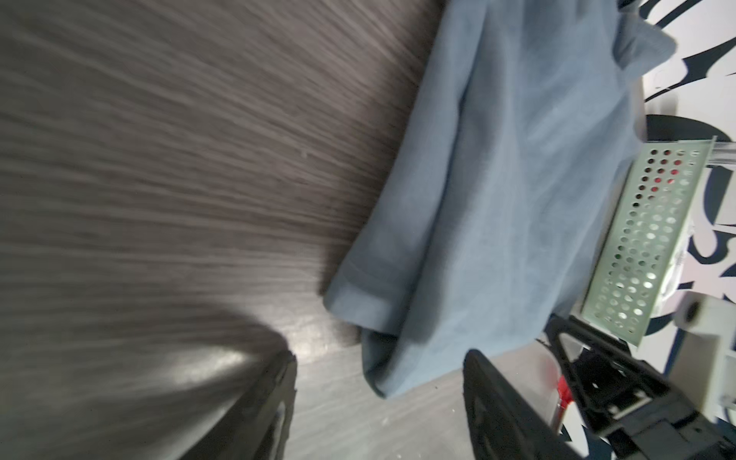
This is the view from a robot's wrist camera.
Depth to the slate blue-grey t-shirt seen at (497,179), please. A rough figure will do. approximately 10 cm
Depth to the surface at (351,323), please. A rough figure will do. approximately 11 cm
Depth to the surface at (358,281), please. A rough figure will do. approximately 10 cm
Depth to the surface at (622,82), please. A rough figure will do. approximately 14 cm
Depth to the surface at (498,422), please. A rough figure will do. approximately 7 cm
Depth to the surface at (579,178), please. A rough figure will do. approximately 14 cm
